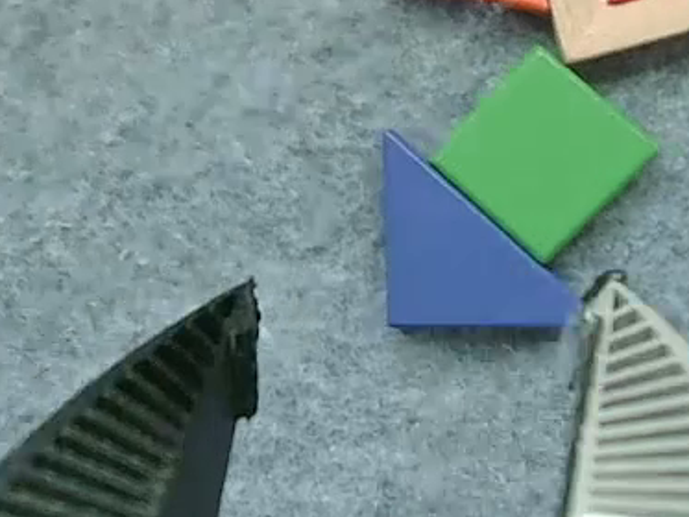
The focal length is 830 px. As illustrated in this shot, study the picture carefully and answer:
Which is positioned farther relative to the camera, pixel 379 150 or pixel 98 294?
pixel 98 294

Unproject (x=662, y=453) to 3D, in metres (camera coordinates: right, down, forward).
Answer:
(0.033, 0.020, 0.091)

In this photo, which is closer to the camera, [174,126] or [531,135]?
[531,135]

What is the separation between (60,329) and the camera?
225 millimetres

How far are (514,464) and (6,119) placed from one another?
15.8cm

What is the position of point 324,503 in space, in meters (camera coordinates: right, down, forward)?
(-0.005, 0.061, 0.215)

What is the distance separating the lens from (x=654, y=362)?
0.344 ft

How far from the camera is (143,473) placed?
9.2cm

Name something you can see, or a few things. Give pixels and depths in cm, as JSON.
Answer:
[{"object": "dark blue triangle", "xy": [451, 259], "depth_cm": 19.0}]

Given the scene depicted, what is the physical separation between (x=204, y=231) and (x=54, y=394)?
0.207 feet

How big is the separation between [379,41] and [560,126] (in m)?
0.047

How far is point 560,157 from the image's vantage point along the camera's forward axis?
0.183 m

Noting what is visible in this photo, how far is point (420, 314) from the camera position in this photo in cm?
19.3

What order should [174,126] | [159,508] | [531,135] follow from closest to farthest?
[159,508] → [531,135] → [174,126]

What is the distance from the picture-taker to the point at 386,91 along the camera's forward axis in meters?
0.199

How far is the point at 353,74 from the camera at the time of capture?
0.655 feet

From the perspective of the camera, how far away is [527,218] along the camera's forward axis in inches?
7.32
